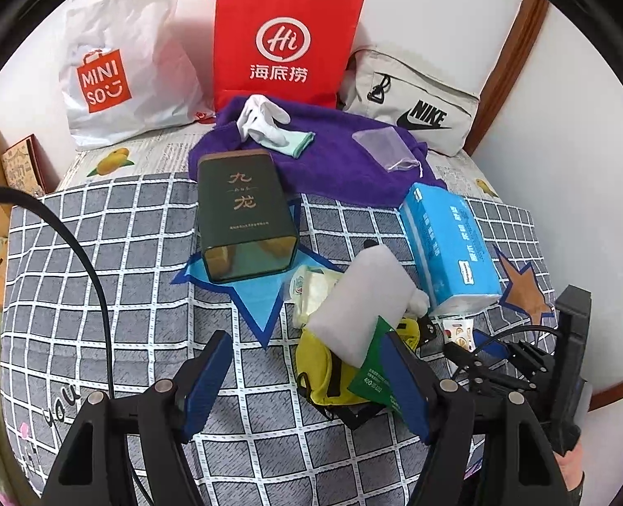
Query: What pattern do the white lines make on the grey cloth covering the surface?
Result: a grid of squares
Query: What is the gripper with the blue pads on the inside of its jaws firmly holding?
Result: nothing clearly; its jaws are open
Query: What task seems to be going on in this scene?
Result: sorting or tidying household items
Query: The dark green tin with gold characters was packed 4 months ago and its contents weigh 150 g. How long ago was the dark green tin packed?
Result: 4 months ago
Query: So is the white glove at (264, 122) further from the camera than 100 mm, would you say?
Result: yes
